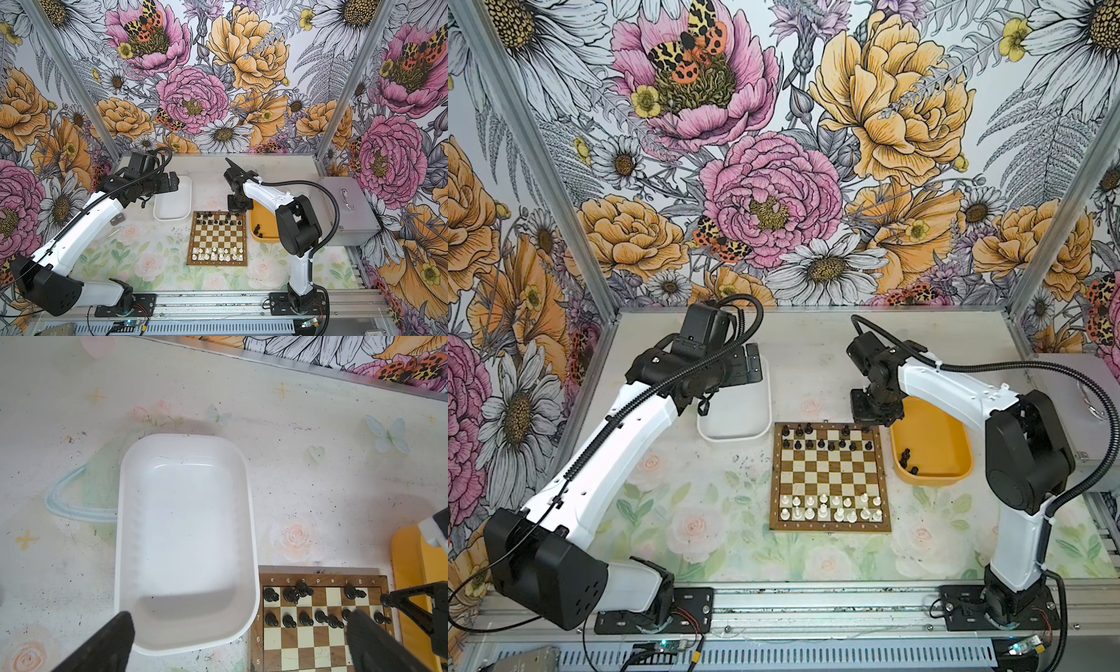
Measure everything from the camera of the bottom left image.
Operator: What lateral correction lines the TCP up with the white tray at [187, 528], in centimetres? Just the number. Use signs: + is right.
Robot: -7.8
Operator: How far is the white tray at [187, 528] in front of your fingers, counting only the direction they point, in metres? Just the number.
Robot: 0.219
